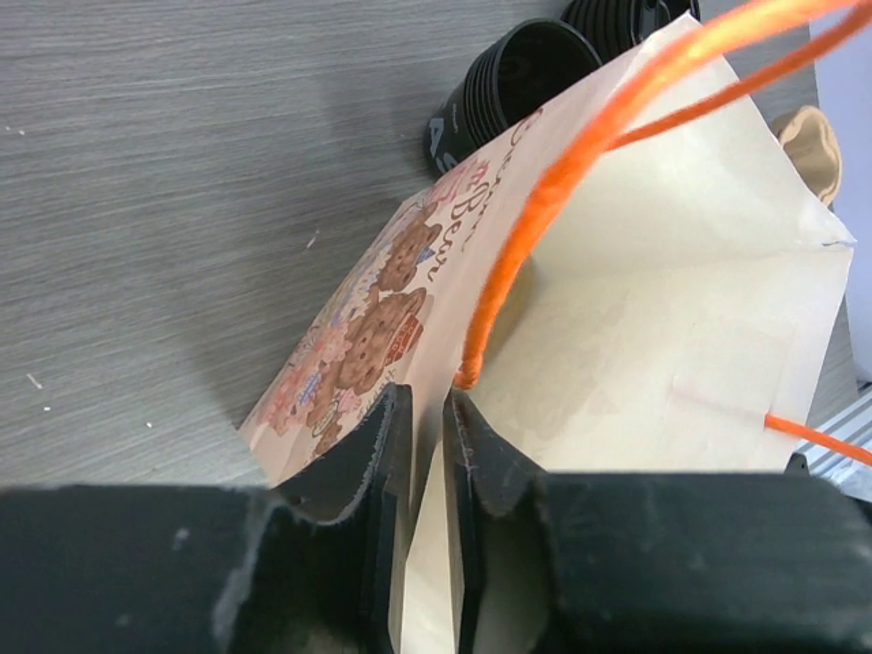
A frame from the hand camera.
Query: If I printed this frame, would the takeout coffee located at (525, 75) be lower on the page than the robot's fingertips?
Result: no
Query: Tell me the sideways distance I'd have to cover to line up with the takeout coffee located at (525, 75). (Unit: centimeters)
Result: right by 6.6
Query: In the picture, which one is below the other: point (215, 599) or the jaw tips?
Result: point (215, 599)
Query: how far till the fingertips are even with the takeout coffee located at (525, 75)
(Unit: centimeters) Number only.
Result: 28.7
